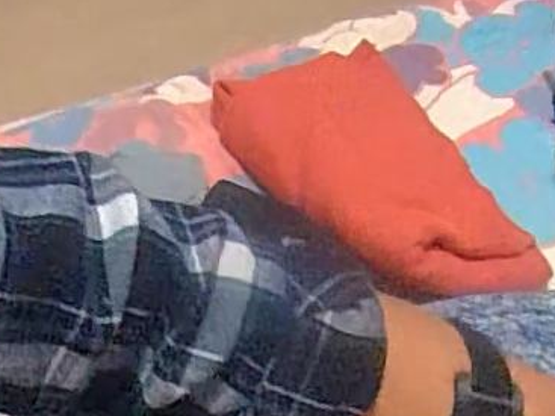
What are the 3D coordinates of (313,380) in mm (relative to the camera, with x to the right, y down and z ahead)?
(14, 66, 328)

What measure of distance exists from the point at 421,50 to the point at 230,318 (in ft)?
1.623

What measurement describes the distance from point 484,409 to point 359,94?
1.184 feet

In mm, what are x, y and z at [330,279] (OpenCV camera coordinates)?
(21, 28, 336)

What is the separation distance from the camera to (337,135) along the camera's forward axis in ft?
2.172

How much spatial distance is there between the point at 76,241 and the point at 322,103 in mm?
421

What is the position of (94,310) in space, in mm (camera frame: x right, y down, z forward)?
(-61, 34, 282)

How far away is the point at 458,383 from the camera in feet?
1.190

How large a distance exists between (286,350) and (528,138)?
0.446 metres

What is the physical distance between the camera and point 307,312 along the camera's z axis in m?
0.329

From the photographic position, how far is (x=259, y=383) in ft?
1.068

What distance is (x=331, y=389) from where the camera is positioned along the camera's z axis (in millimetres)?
329

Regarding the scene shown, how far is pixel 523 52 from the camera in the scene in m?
0.741

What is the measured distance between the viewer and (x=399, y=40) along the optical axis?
771 millimetres

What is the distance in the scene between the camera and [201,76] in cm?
75.3

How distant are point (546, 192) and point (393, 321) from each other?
0.366 meters

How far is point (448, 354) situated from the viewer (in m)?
0.361
